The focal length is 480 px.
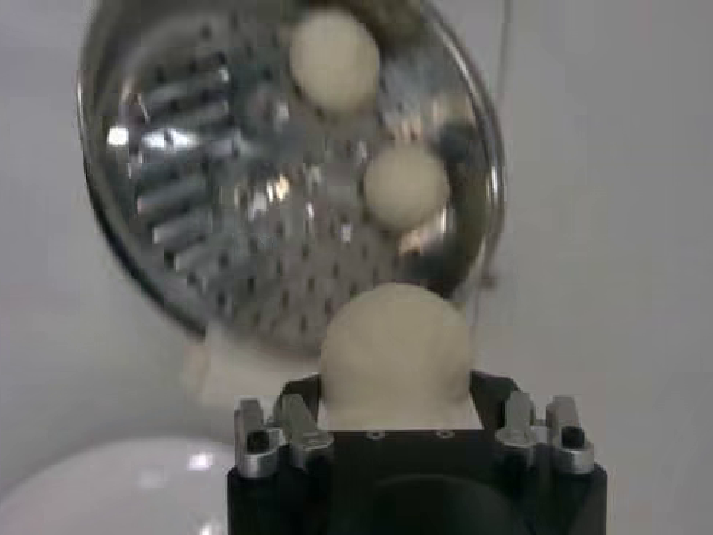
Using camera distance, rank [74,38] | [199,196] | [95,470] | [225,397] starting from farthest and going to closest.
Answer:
[74,38]
[95,470]
[199,196]
[225,397]

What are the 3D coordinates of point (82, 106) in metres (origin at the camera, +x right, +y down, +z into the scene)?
(-0.144, -0.084, 0.257)

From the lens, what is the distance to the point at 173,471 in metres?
0.430

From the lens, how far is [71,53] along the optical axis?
18.50 inches

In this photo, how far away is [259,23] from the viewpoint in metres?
0.392

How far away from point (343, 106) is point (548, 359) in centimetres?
34.6

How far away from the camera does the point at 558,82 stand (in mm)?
607

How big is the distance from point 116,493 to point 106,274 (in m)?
0.193

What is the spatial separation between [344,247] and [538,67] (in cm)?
44.7

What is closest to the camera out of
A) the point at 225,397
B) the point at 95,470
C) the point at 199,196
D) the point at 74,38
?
the point at 225,397

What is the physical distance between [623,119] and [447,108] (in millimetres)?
233

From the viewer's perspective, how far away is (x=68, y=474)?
15.68 inches

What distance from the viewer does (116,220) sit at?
31.2 centimetres

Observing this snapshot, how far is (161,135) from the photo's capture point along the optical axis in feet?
1.127

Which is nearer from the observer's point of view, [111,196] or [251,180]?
[111,196]

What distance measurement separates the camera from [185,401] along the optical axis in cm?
45.4

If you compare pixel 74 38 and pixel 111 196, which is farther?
pixel 74 38

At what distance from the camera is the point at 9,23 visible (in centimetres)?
45.2

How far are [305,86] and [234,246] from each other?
0.143 meters

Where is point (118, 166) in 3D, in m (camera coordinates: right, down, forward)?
(-0.158, -0.067, 0.324)

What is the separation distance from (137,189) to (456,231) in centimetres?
24.0

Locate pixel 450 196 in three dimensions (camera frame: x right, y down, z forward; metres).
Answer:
(0.079, -0.059, 0.398)
